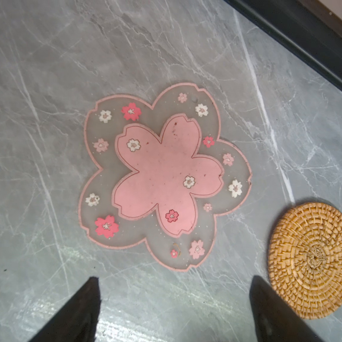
Judging by the image, how wide do you think the pink-blossom flower coaster at 166,175 is, in cm?
13.9

Need depth of the pink-blossom flower coaster at 166,175 from the camera. Answer in cm.
17.5

